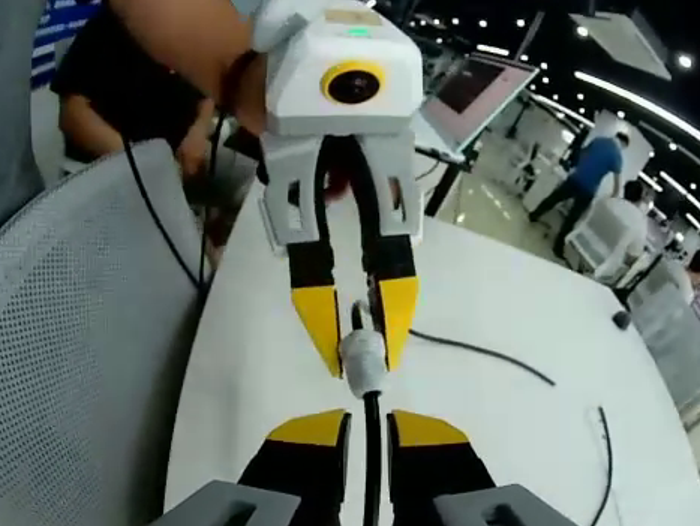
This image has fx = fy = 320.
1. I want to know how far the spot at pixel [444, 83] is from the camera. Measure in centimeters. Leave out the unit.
73.2
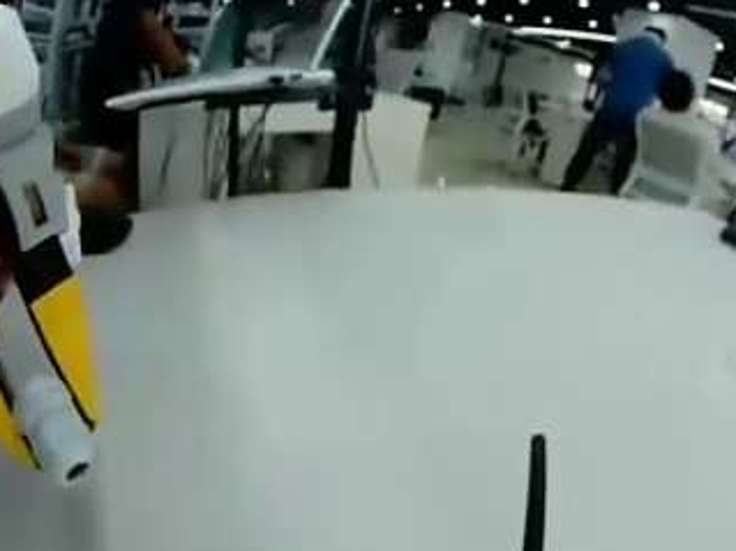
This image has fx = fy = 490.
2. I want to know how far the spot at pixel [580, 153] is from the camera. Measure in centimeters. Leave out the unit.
337.8
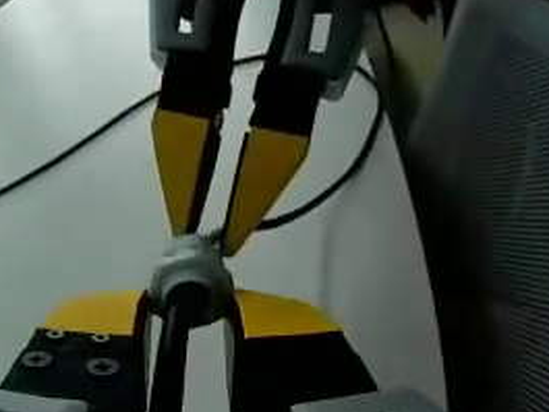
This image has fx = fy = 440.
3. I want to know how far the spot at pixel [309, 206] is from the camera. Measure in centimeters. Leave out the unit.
36.3
